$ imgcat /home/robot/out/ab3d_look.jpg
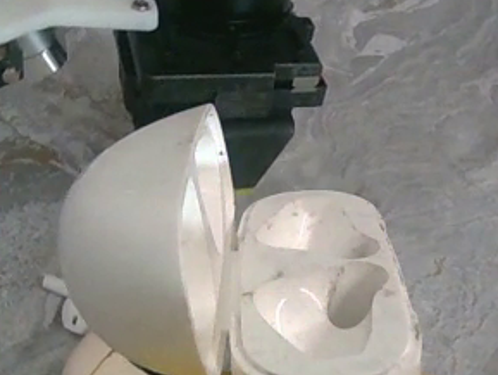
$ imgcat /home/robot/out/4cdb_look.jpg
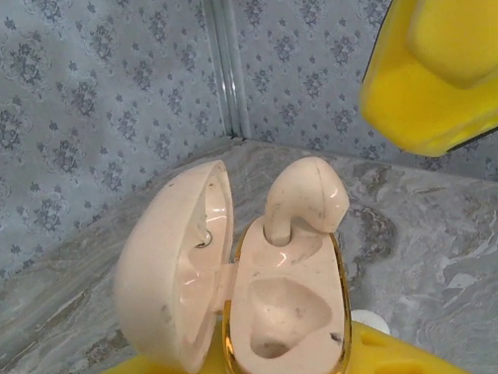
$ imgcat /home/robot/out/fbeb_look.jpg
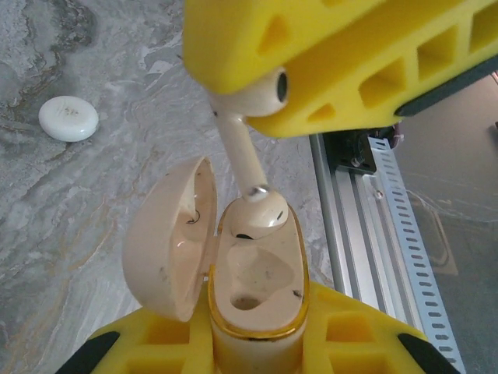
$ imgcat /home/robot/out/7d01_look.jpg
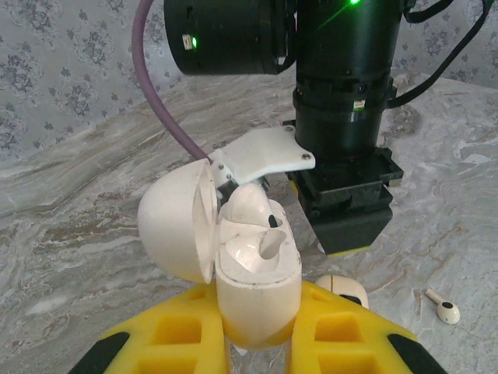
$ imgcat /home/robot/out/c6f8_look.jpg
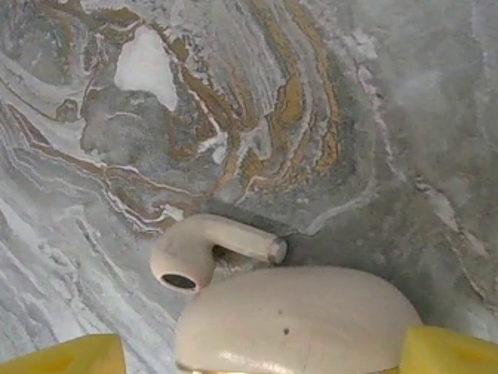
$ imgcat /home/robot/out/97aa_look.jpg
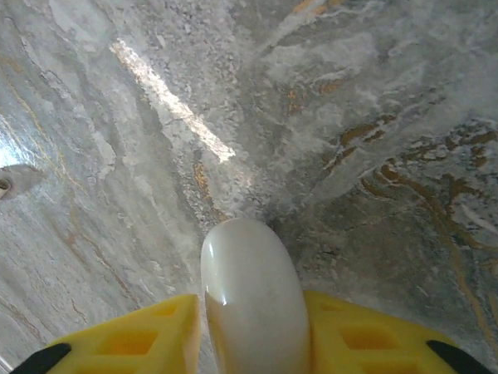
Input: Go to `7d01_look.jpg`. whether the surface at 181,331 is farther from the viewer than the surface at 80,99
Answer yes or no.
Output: no
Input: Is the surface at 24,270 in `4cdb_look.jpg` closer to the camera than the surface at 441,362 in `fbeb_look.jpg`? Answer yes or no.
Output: no
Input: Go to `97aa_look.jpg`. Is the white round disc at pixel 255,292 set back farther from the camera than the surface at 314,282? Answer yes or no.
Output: no
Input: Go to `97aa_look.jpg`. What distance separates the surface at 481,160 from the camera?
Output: roughly 7.3 cm
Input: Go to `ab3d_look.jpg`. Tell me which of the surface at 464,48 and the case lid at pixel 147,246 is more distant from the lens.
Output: the surface at 464,48
